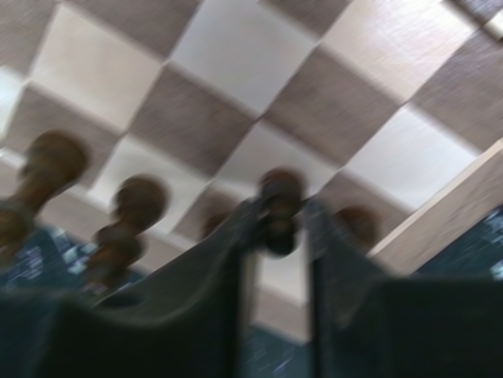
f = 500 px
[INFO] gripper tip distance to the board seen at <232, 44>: 51 mm
